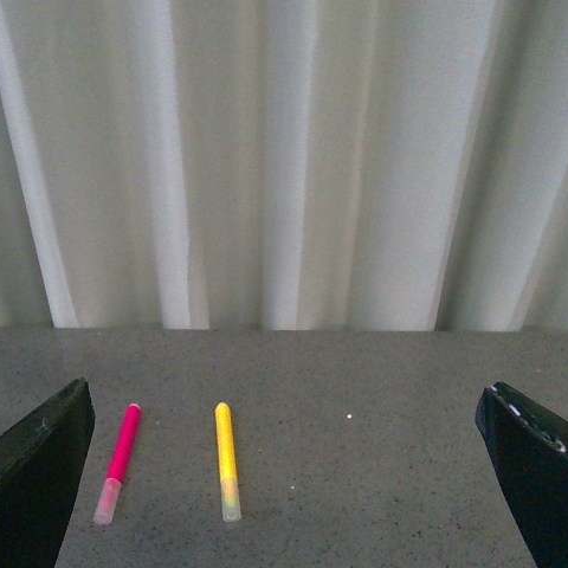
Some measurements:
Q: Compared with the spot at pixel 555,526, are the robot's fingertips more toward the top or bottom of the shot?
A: Top.
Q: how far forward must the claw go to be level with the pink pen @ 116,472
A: About 0.213 m.
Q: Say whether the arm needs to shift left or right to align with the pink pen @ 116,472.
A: Left.
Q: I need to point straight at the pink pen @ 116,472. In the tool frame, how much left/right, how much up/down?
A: Left: 0.122 m; down: 0.292 m.
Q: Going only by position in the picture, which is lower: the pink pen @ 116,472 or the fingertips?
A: The pink pen @ 116,472.
